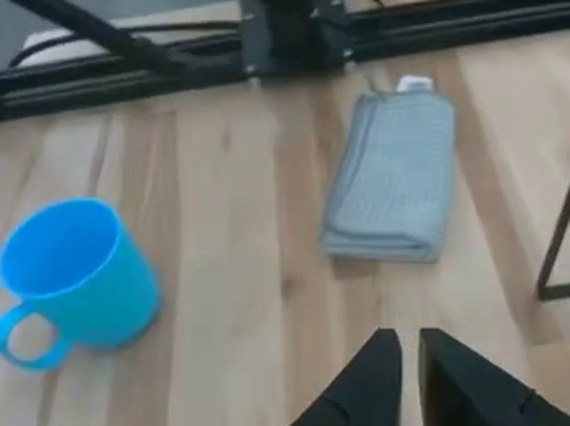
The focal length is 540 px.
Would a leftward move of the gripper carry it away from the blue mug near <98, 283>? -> No.
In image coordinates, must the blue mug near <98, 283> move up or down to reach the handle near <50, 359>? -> down
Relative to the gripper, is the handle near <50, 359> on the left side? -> Yes.
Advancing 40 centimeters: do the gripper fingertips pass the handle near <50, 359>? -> Yes.
